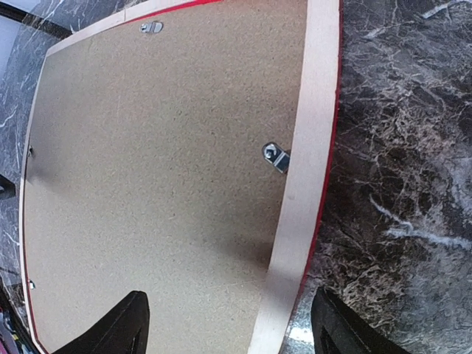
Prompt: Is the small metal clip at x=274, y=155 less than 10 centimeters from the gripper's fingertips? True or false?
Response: True

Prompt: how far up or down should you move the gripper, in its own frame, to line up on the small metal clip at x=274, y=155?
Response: 4.7 centimeters up

